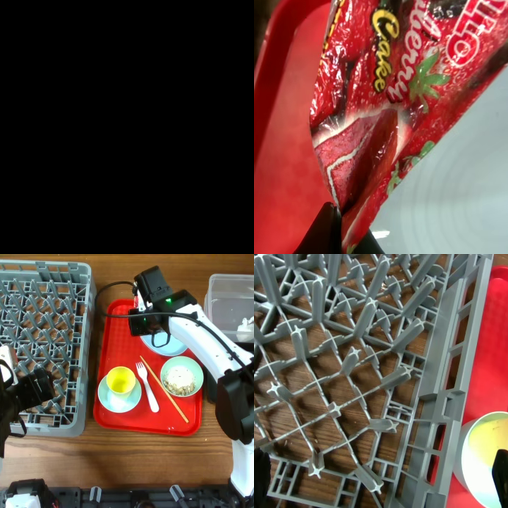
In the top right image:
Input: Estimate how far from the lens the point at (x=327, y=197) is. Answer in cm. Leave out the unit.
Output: 17.7
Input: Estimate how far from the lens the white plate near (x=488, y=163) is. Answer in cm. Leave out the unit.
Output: 16.2
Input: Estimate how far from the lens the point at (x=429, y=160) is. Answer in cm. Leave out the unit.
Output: 16.5
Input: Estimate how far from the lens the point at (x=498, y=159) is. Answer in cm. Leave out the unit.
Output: 16.1
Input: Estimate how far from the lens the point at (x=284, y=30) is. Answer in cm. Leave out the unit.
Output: 16.3
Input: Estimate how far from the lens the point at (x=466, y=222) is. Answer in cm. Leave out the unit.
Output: 16.6
